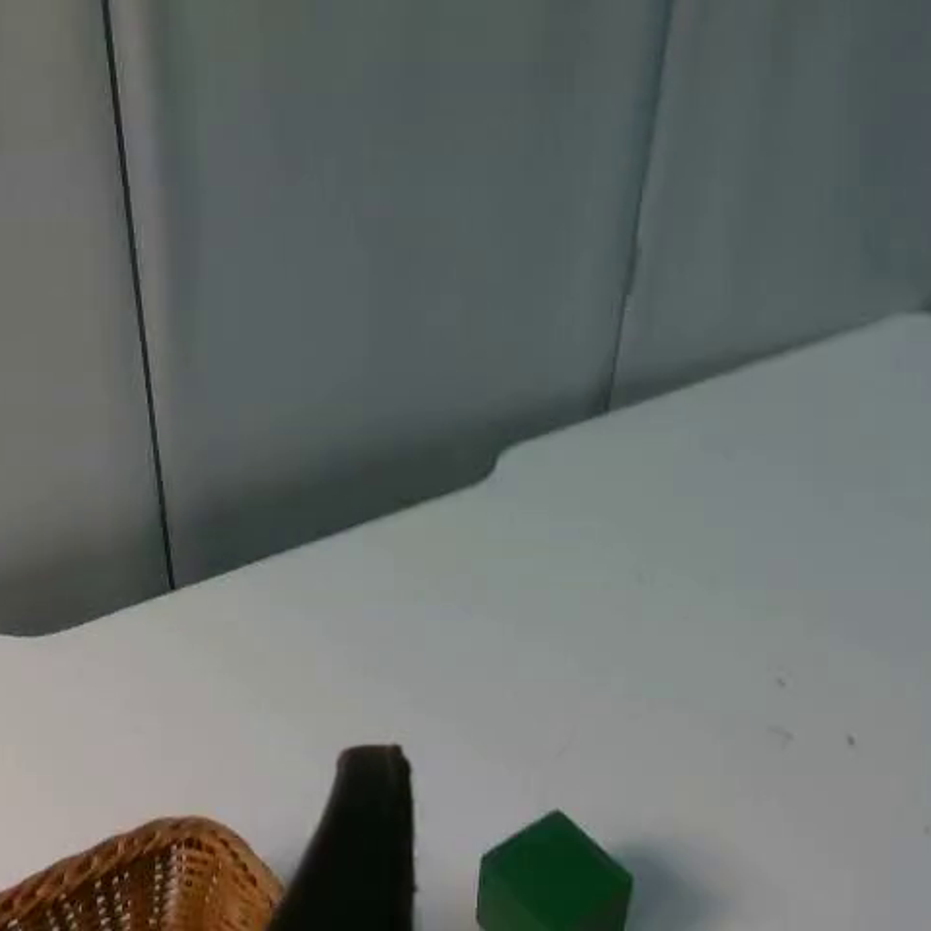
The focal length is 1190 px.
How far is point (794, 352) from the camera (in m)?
1.058
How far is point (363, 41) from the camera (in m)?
0.720
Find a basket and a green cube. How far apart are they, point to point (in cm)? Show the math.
Basket: at (146, 875), depth: about 53.6 cm
Green cube: at (553, 879), depth: about 53.1 cm
Offset across the image: about 18.2 cm
Depth offset = 53.6 - 53.1 = 0.5 cm
Straight-line distance = sqrt(offset across the image^2 + depth offset^2) = sqrt(18.2^2 + 0.5^2) = 18.2 cm
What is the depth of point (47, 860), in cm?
61.0
